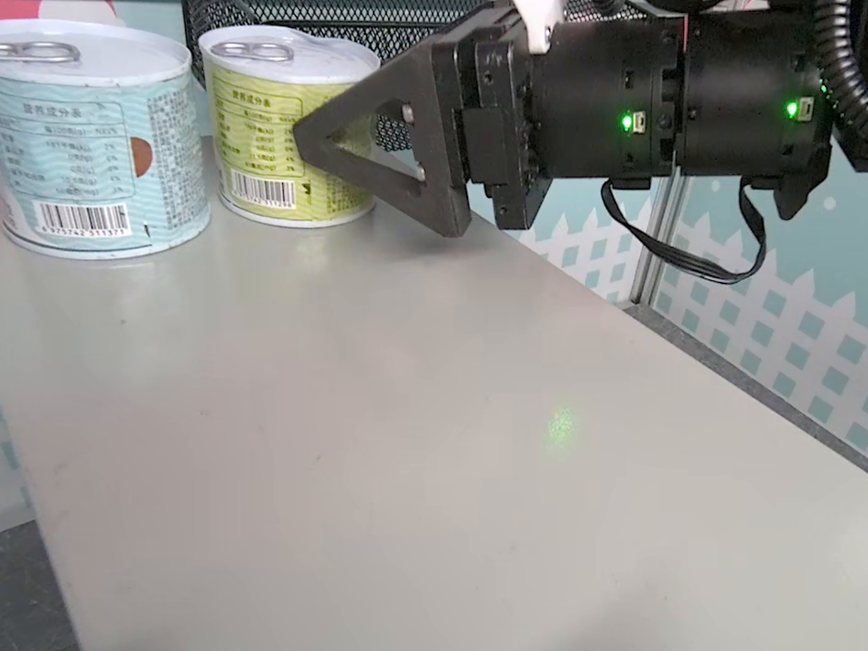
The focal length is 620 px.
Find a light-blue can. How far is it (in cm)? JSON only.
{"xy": [81, 101], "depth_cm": 20.7}
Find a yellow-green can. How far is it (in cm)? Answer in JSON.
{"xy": [277, 70], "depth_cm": 25.2}
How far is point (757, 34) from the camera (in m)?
0.207
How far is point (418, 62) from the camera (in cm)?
21.9
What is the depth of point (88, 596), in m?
0.135
